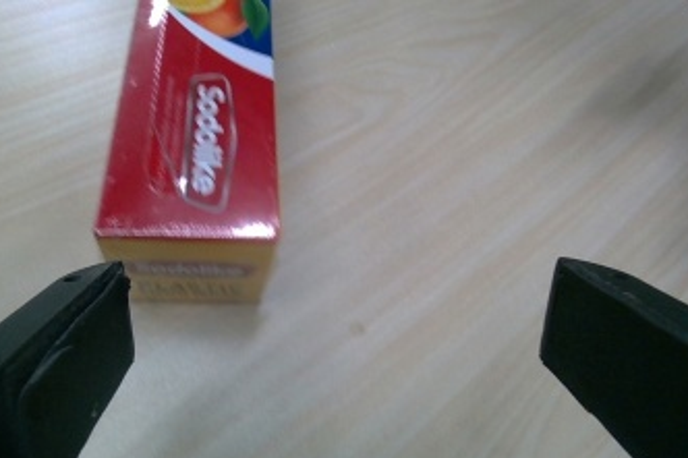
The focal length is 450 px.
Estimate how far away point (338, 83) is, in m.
0.242
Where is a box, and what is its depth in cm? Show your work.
Location: (191, 204)
Opposite edges: (110, 151), (274, 151)
Span in the image = 274 - 110 = 164 px
Real span ≈ 4.9 cm
Distance from the camera = focal length * real span / span in the image = 450 * 4.9 / 164 = 13.4 cm
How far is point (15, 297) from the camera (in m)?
0.160
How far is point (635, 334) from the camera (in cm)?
7.1
